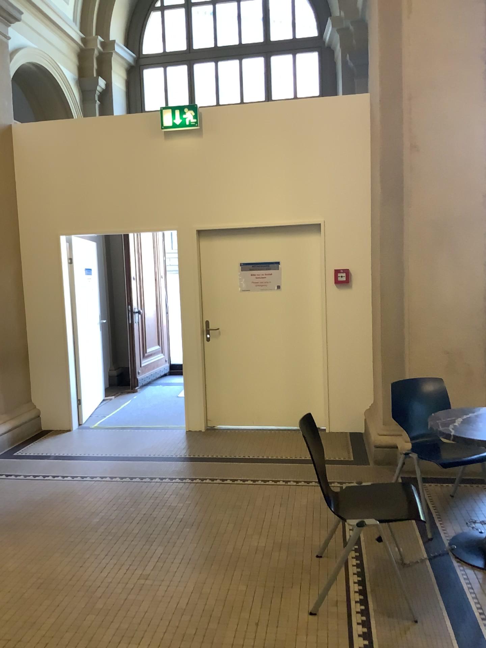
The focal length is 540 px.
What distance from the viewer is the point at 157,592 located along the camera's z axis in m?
2.65

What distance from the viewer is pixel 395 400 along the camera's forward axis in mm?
3965

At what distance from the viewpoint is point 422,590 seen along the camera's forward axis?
257cm

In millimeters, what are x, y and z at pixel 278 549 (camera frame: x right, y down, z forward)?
(205, 1302, 3025)

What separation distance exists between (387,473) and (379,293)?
54.0 inches

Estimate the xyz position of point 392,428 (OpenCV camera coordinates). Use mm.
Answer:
(1178, 869, 4227)

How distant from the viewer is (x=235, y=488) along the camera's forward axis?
390 centimetres

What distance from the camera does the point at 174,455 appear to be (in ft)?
15.1

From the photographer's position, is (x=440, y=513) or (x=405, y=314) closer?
(x=440, y=513)

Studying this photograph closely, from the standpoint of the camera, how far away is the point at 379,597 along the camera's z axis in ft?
8.32

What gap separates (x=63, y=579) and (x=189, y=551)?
26.6 inches

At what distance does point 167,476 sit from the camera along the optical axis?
4.18 meters

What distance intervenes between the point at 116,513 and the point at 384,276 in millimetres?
2617

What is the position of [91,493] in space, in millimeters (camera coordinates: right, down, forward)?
(-1082, 1267, 3871)

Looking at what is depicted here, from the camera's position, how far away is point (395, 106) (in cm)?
404

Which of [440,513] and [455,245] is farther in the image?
[455,245]

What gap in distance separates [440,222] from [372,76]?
1.31 m

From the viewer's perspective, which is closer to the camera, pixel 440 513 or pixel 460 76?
pixel 440 513

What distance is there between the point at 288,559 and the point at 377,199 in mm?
2765

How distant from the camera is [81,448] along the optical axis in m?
4.83

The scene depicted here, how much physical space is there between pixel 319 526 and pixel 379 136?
114 inches
